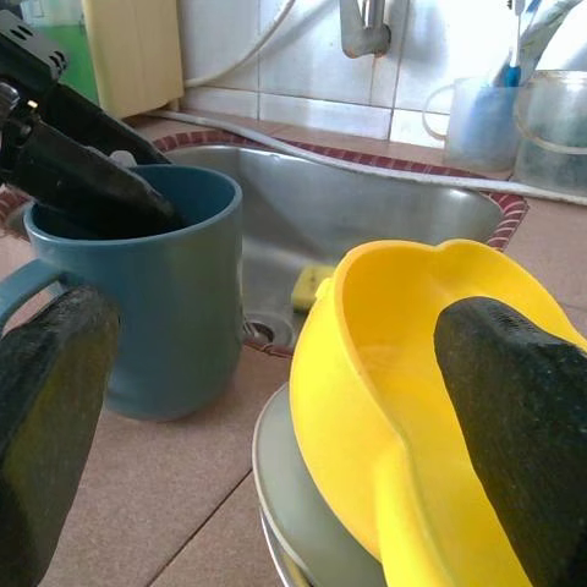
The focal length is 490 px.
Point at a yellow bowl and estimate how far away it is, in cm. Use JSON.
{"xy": [379, 437], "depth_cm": 9.7}
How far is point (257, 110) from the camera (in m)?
0.687
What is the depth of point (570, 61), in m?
0.454
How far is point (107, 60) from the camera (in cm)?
58.7
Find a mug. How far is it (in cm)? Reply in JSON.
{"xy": [174, 281], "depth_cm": 17.1}
